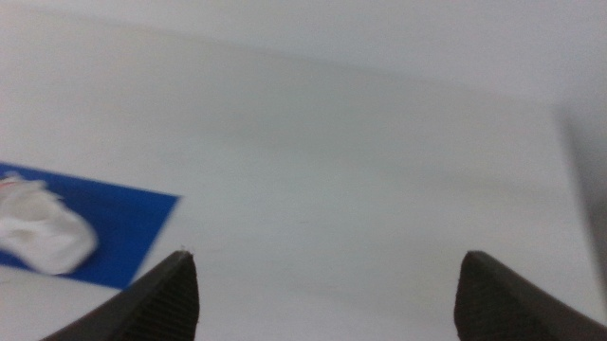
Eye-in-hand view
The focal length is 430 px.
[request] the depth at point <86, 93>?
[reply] 51.0 cm
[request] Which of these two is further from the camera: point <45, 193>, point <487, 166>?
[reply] Point <487, 166>
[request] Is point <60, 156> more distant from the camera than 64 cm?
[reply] No
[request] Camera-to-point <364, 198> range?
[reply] 42.5 cm
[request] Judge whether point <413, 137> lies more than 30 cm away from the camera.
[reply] Yes
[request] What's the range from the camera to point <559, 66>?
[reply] 54.2 cm
